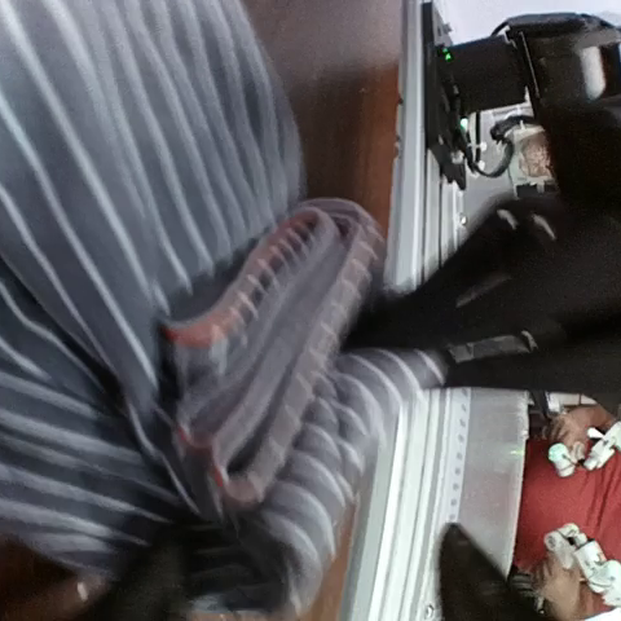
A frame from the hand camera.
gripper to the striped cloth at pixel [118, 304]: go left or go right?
left
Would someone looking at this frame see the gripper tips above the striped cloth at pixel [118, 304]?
no
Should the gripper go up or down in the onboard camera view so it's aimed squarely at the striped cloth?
up
